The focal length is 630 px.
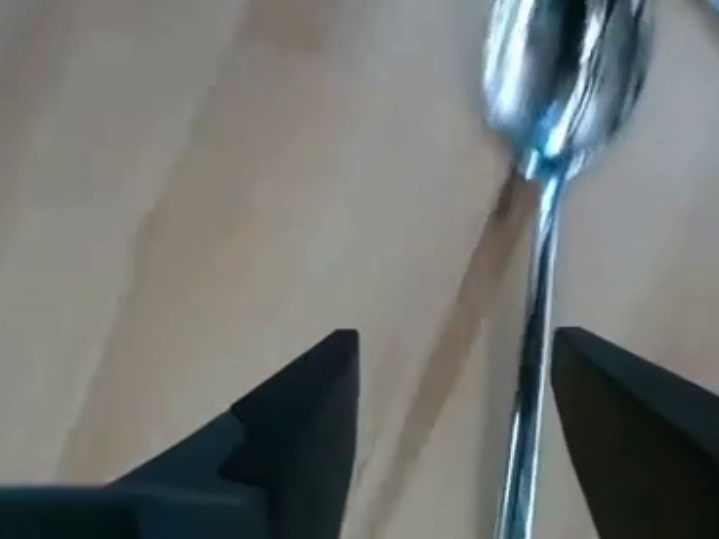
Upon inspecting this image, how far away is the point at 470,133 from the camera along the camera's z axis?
0.166 meters

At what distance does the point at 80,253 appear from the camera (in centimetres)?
18.9

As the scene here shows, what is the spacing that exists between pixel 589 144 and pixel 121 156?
0.429ft

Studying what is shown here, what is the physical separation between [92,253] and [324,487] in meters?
0.137

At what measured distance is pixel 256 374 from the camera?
0.176m

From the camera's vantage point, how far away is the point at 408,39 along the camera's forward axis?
0.559 feet

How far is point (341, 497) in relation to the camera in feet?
0.293

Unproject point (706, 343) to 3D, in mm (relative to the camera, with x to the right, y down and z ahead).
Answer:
(86, 18, 151)

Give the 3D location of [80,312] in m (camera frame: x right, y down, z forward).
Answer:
(-0.080, 0.012, 0.188)

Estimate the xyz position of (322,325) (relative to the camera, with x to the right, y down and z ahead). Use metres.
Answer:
(-0.010, 0.015, 0.173)

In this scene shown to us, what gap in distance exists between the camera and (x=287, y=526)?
62 millimetres

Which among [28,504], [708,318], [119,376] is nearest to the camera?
[28,504]

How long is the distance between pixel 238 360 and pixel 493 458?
0.240 ft

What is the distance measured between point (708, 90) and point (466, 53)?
6.3 cm

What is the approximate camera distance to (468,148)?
166mm

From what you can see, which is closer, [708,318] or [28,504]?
[28,504]

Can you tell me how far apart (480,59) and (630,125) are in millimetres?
43

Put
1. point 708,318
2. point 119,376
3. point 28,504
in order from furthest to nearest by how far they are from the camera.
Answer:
point 119,376 > point 708,318 > point 28,504

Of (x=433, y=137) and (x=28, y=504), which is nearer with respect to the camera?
(x=28, y=504)

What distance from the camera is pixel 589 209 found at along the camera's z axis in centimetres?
15.8

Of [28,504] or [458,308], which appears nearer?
[28,504]

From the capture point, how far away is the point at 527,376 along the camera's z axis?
16.1 centimetres

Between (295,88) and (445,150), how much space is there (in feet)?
0.150
